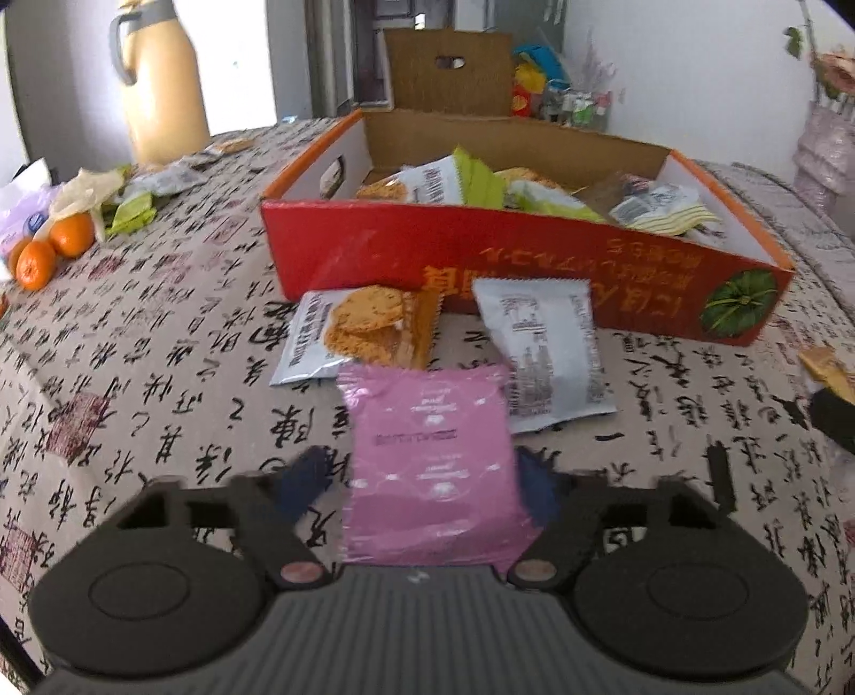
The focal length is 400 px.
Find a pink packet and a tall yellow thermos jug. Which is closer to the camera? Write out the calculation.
Pink packet: at (434, 495), depth ≈ 13.0 cm
Tall yellow thermos jug: at (155, 63), depth ≈ 36.7 cm
Compare the depths: 13.0 < 36.7
Answer: pink packet
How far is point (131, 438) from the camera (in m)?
0.166
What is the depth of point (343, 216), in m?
0.186
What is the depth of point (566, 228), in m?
0.175
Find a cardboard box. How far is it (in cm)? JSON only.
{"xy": [651, 283], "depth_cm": 19.1}
